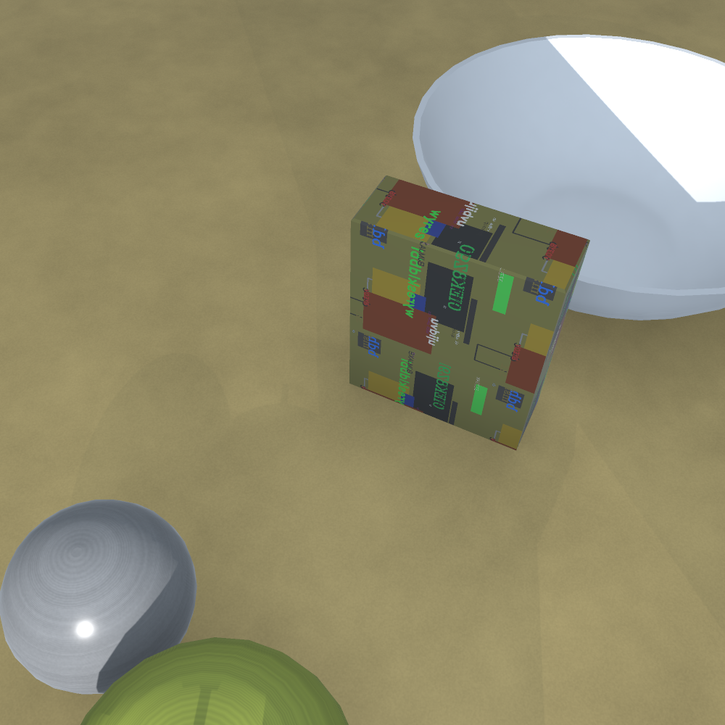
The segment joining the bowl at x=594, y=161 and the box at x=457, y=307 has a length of 19.6cm.
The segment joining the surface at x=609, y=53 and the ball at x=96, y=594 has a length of 35.4cm.
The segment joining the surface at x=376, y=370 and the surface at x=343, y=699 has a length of 12.2cm.
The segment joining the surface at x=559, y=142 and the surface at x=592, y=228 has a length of 5.8cm.
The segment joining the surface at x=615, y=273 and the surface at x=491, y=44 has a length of 21.9cm.
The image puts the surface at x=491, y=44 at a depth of 50.4cm.
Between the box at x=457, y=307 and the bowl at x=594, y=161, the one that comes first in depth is the box.
